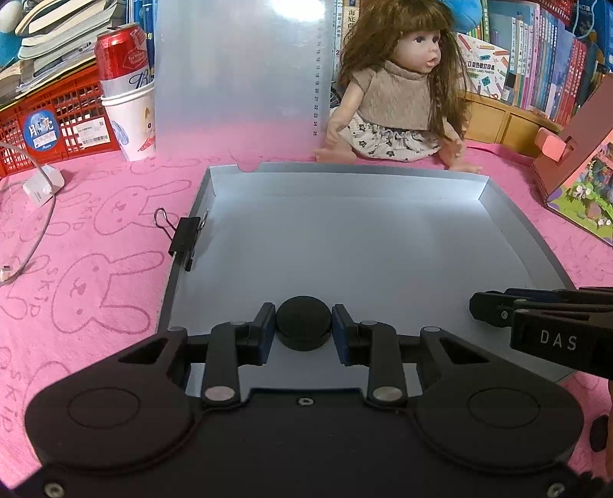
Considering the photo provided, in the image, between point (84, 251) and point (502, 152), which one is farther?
point (502, 152)

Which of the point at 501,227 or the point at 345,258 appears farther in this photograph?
the point at 501,227

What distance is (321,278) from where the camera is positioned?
199 millimetres

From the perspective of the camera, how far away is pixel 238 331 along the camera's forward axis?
0.098 metres

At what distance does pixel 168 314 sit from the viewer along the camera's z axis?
5.65 inches

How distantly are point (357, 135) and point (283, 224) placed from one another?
0.188 m

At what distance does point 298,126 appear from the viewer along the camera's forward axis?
321 millimetres

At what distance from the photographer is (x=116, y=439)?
0.038 meters

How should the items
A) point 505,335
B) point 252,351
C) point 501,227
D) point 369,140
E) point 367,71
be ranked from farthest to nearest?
point 369,140
point 367,71
point 501,227
point 505,335
point 252,351

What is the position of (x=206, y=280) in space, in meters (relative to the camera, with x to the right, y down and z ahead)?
(-0.069, 0.022, 0.189)

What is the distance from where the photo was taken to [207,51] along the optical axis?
10.70 inches

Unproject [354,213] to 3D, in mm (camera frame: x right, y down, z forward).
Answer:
(42, -31, 248)

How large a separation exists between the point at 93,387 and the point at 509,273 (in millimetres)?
290

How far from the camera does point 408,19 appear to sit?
0.216m

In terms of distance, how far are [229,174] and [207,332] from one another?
145 mm

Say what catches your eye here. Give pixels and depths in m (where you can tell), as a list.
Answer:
- toy house (575, 161)
- red basket (50, 115)
- solid black round disc (303, 316): 0.166 m
- shallow grey tray (345, 238): 0.228 m
- paper cup (132, 127): 0.288 m
- doll (399, 96): 0.301 m

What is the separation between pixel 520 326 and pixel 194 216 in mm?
218

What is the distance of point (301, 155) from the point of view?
32.8 cm
